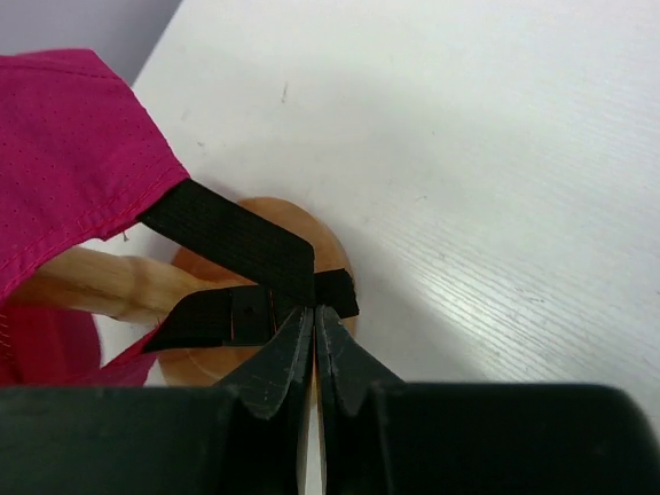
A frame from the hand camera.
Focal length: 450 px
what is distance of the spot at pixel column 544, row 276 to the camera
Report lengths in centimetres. around 23.4 centimetres
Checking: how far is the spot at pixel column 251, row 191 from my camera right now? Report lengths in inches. around 13.4 inches
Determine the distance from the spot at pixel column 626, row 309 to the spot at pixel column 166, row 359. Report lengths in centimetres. around 27.3 centimetres
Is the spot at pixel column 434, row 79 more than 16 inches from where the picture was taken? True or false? false
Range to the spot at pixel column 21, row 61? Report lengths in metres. around 0.172 metres
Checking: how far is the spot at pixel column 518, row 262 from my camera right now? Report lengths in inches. around 9.5 inches
